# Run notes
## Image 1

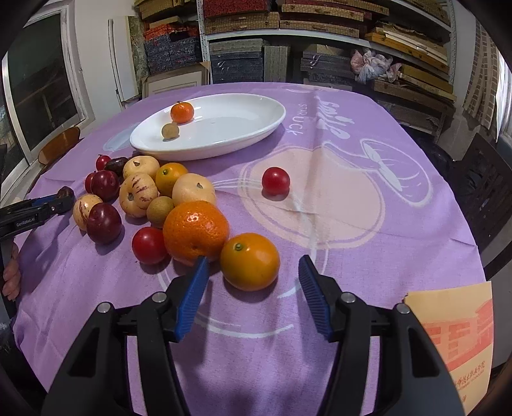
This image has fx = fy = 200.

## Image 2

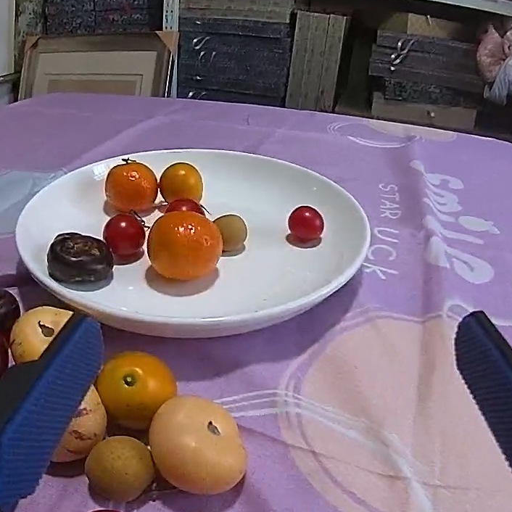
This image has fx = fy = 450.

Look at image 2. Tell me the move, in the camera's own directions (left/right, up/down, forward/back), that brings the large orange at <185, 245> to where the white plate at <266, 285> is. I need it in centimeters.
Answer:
4.7 cm right / 2.9 cm down / 2.9 cm forward
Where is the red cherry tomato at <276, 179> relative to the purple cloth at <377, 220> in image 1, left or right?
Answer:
Left
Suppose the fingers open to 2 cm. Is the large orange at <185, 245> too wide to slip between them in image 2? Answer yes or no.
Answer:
Yes
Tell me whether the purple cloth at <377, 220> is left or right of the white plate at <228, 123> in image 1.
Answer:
Right
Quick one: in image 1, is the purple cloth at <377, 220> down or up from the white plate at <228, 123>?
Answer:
Down
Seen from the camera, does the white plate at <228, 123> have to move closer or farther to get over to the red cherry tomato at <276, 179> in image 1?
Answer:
Closer
